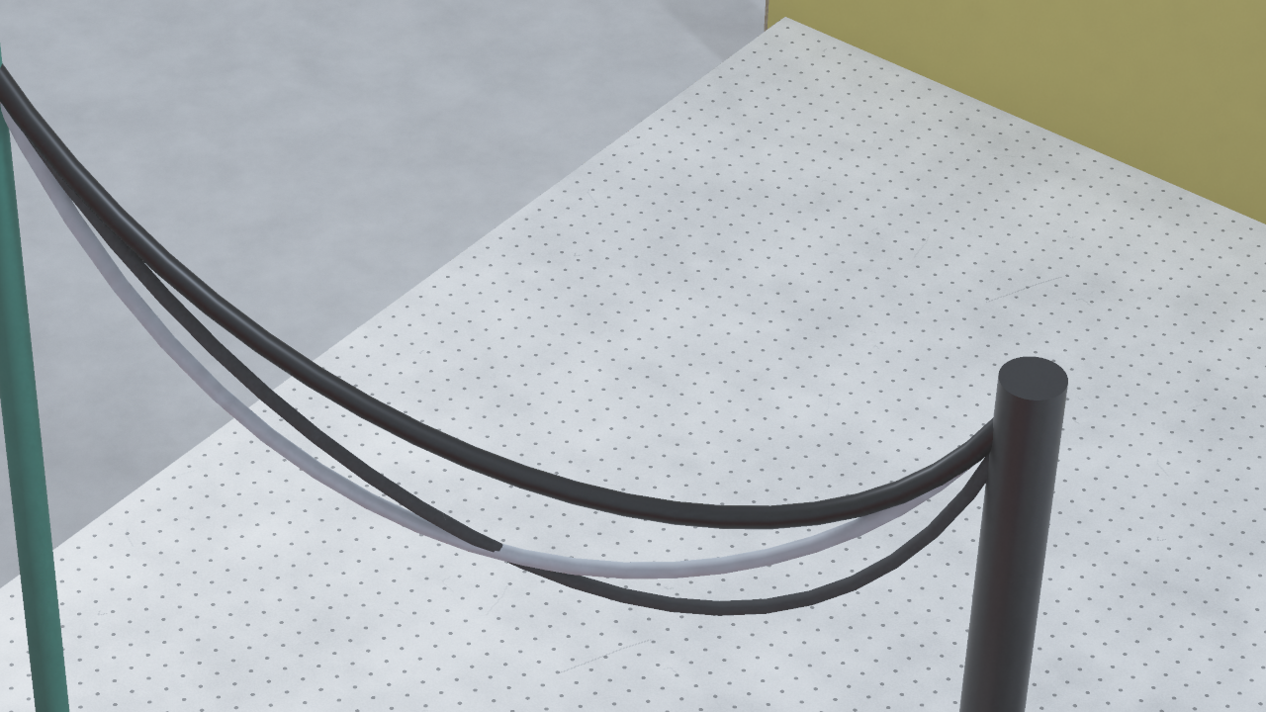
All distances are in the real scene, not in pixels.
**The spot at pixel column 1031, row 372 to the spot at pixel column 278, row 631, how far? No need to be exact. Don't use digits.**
fifty-one centimetres

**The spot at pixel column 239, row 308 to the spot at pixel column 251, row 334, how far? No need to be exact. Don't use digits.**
one hundred sixty-three centimetres

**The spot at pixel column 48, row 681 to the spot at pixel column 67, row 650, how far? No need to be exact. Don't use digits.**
twenty-two centimetres

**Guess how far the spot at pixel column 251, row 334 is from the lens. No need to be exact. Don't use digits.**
one hundred twenty-six centimetres

